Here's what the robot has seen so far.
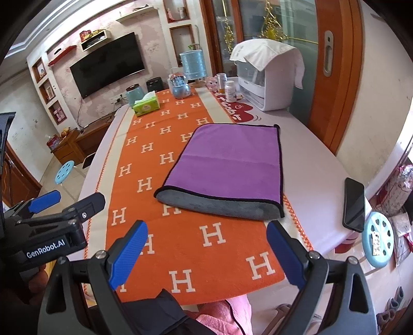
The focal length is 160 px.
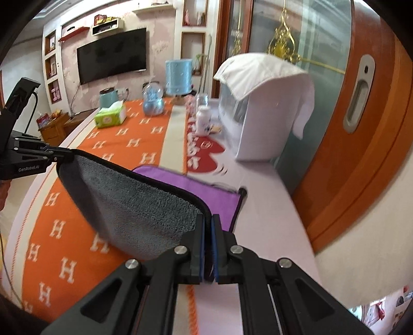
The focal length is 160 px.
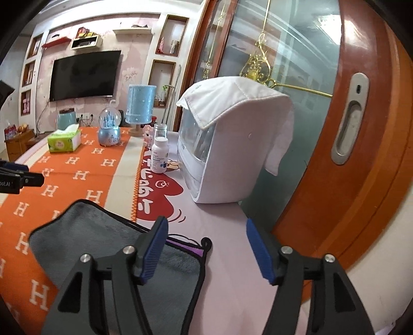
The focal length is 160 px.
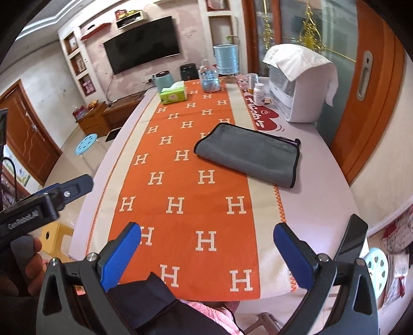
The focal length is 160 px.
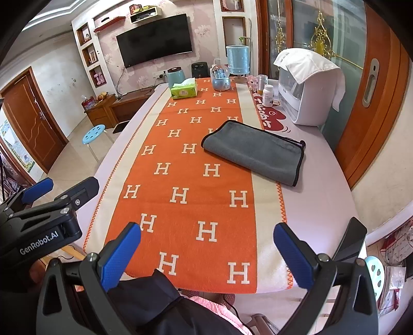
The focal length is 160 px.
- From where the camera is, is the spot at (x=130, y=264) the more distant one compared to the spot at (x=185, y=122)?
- no
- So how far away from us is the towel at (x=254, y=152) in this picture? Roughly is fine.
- 0.45 meters
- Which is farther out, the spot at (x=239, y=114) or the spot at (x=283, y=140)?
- the spot at (x=239, y=114)
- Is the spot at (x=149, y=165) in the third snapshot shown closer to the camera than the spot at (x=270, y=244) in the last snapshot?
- no
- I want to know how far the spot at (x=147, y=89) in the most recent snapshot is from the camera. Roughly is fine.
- 2.08 meters
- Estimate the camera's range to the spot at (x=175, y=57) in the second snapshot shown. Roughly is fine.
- 1.52 meters
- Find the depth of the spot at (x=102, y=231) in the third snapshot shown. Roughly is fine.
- 0.23 meters
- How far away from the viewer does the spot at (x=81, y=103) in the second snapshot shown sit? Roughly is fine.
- 1.70 meters
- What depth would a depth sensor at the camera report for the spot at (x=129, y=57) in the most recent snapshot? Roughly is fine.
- 1.66 meters
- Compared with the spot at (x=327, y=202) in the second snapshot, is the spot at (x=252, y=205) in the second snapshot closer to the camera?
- no
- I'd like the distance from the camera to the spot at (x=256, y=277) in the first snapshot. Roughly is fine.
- 0.23 meters
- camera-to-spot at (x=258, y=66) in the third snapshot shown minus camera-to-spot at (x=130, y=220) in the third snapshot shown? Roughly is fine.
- 0.10 meters
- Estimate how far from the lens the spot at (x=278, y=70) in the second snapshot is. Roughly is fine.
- 0.24 meters
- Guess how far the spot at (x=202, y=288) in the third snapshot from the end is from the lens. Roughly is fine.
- 0.20 meters
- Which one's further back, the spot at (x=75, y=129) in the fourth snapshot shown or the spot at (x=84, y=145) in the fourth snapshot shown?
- the spot at (x=75, y=129) in the fourth snapshot shown
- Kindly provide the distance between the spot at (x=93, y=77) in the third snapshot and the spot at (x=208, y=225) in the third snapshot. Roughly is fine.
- 2.21 meters
